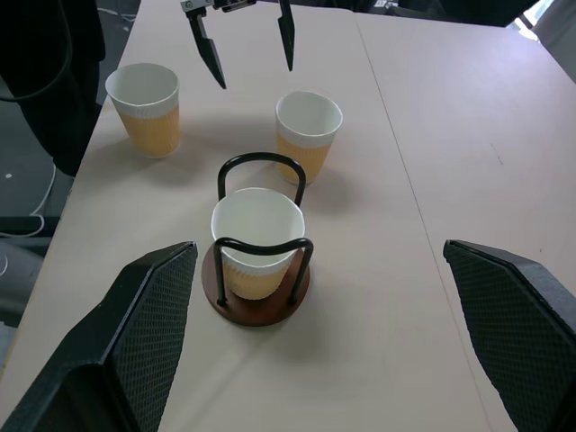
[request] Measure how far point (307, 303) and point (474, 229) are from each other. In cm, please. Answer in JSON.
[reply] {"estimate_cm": 23.2}
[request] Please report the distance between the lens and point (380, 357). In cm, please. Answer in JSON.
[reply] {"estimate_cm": 32.2}
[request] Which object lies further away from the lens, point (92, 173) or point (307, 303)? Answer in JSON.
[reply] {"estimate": "point (92, 173)"}
